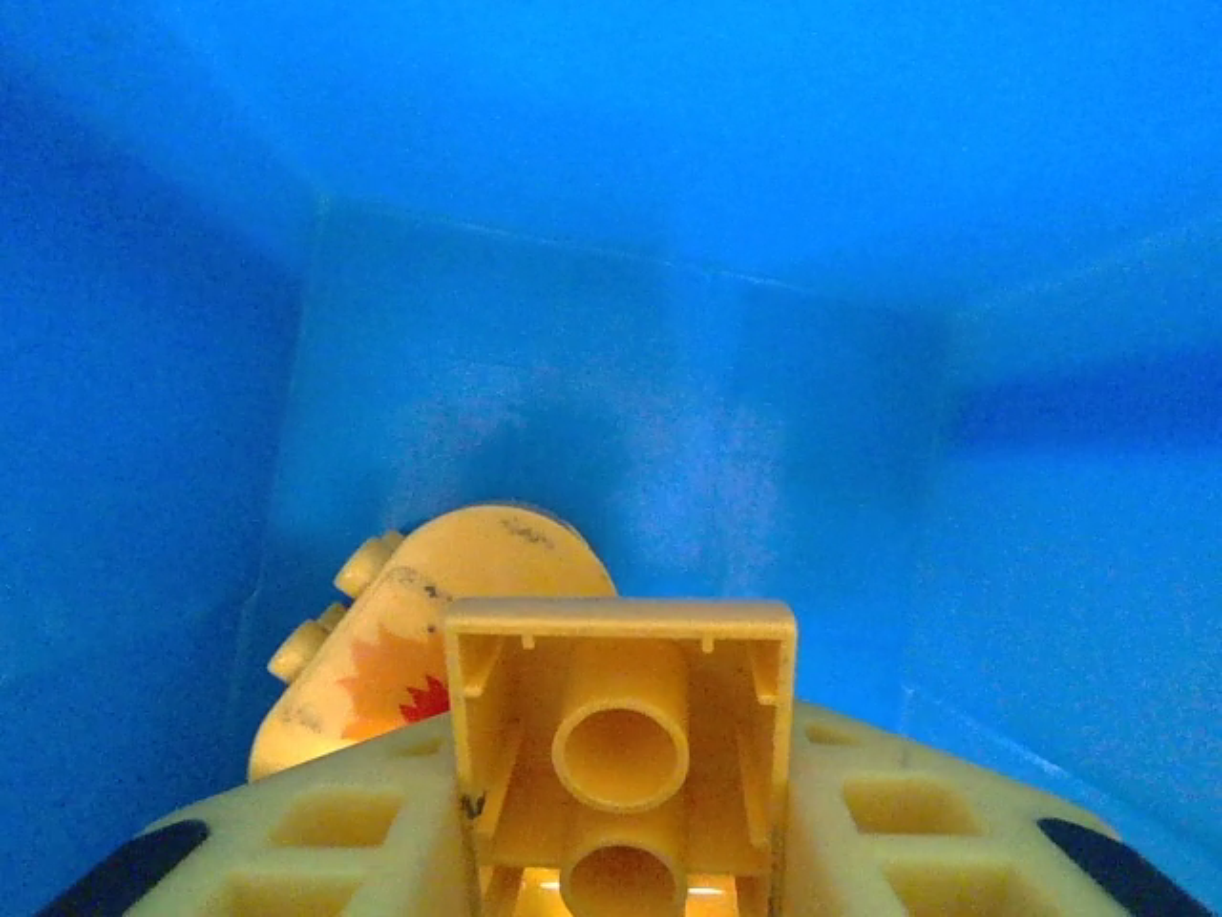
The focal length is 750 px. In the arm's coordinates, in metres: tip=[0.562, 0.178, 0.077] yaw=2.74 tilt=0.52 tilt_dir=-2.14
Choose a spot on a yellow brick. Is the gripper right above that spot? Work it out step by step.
Yellow brick: at (621, 736)
Going straight down, the gripper lands at: (622, 741)
Offset right in the image ≈ -0.001 m
Offset up in the image ≈ 0.006 m
Image right, in the arm's axes = (cos(yaw), sin(yaw)) = (cos(2.74), sin(2.74)) = (-0.920, 0.391)
Image up, in the arm's axes = (-sin(yaw), cos(yaw)) = (-0.391, -0.920)
Move = offset right × image right + offset up × image up = -0.001 × (-0.920, 0.391) + 0.006 × (-0.391, -0.920) = (-0.001, -0.006) m
Goal = tip + move = (0.562, 0.178) + (-0.001, -0.006) = (0.561, 0.172) m
Length of the move = √((-0.001)² + (-0.006)²) = 0.006 m
Lined up (within 0.02 m)? 0.006 < 0.02, so yes
